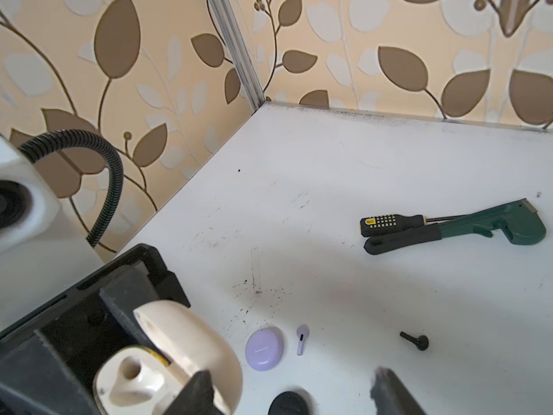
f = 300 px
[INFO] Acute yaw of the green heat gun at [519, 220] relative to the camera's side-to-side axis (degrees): 7°
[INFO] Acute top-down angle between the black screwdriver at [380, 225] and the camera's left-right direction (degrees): 3°
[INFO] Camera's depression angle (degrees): 42°
